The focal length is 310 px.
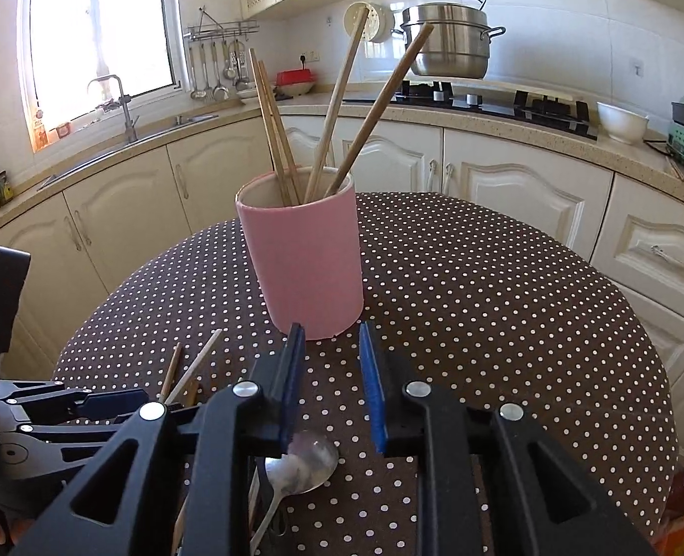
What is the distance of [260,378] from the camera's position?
9.0 centimetres

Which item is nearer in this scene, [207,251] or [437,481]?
[437,481]

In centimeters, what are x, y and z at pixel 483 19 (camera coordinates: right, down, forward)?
(43.4, -74.7, 59.4)

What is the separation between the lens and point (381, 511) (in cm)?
12.7

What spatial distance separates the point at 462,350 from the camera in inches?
8.25

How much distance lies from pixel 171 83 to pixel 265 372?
185.8 centimetres

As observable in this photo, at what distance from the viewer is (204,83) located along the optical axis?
1317mm

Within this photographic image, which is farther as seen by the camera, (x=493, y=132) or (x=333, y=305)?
(x=493, y=132)

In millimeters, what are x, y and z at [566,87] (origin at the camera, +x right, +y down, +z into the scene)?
(790, -631, 697)

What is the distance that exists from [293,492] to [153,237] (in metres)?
1.141

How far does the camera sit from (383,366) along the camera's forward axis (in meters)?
0.094

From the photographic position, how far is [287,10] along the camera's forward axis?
117.8 cm

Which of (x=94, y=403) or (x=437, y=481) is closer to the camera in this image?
(x=437, y=481)

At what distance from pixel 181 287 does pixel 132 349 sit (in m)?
0.091

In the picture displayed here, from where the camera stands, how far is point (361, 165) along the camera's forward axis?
88.8 centimetres

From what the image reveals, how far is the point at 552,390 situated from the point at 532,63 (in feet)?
3.733

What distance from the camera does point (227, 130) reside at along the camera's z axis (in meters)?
1.045

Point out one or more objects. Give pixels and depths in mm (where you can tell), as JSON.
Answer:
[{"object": "sink tap", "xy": [117, 103], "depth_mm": 997}, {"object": "black hob", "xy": [494, 103], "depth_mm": 738}, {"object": "white bowl", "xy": [621, 122]}, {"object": "brown polka-dot cloth", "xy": [504, 305], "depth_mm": 236}, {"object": "steel stockpot", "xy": [447, 38], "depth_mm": 651}, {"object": "window", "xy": [95, 20]}]
